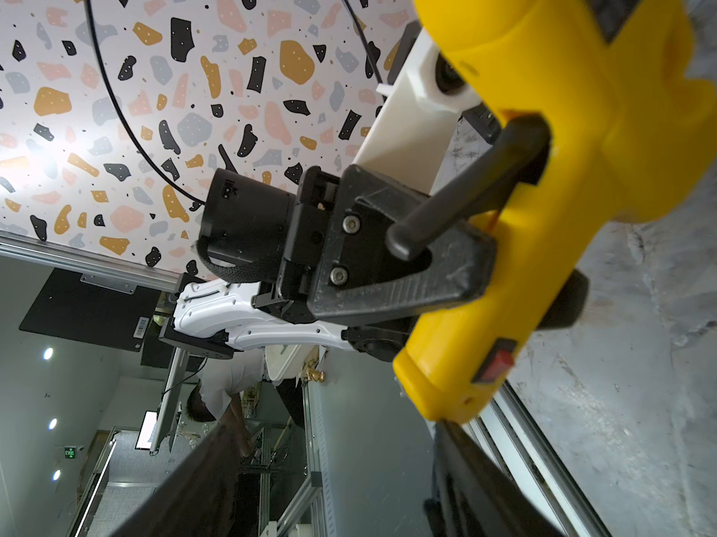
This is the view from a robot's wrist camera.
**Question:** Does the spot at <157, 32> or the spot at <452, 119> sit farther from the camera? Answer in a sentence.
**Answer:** The spot at <157, 32> is deeper.

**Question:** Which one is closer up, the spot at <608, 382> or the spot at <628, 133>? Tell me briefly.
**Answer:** The spot at <628, 133>, I think.

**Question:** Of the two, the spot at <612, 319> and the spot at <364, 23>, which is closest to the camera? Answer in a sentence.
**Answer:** The spot at <612, 319> is closer to the camera.

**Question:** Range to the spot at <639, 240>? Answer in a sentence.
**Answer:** The depth is 28.1 cm.

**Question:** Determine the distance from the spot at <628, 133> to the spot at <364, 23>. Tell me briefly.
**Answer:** Somewhere around 56.7 cm.

